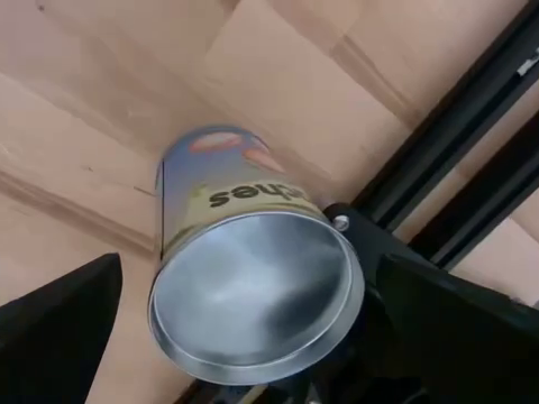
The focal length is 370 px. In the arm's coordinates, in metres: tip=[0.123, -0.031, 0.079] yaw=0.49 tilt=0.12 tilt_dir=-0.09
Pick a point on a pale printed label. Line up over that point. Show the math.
Pale printed label: pixel (221, 184)
Spot straight below the gripper: (220, 164)
Offset right in the picture ≈ -0.008 m
Offset up in the picture ≈ 0.018 m (as if seen from straight overhead; perspective puts the point's pixel below the landing spot)
Picture right, in the arm's axes = (cos(yaw), sin(yaw)) = (cos(0.49), sin(0.49)) = (0.882, 0.471)
Picture up, in the arm's axes = (-sin(yaw), cos(yaw)) = (-0.471, 0.882)
Move = offset right × picture right + offset up × picture up = -0.008 × (0.882, 0.471) + 0.018 × (-0.471, 0.882) = (-0.016, 0.012) m
New position = tip + move = (0.123, -0.031) + (-0.016, 0.012) = (0.107, -0.019) m
Distance to move = √((-0.016)² + 0.012²) = 0.02000 m
Lined up already (within 0.02 m)? 0.02000 ≥ 0.02, so no
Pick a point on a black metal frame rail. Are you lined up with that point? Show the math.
Black metal frame rail: pixel (477, 112)
Spot straight below the gripper: (220, 164)
Offset right in the picture ≈ 0.136 m
Offset up in the picture ≈ 0.028 m
Picture right, in the arm's axes = (cos(yaw), sin(yaw)) = (cos(0.49), sin(0.49)) = (0.882, 0.471)
Picture up, in the arm's axes = (-sin(yaw), cos(yaw)) = (-0.471, 0.882)
Move = offset right × picture right + offset up × picture up = 0.136 × (0.882, 0.471) + 0.028 × (-0.471, 0.882) = (0.107, 0.089) m
New position = tip + move = (0.123, -0.031) + (0.107, 0.089) = (0.230, 0.058) m
Distance to move = √(0.107² + 0.089²) = 0.139 m
Lined up (within 0.02 m)? 0.139 ≥ 0.02, so no
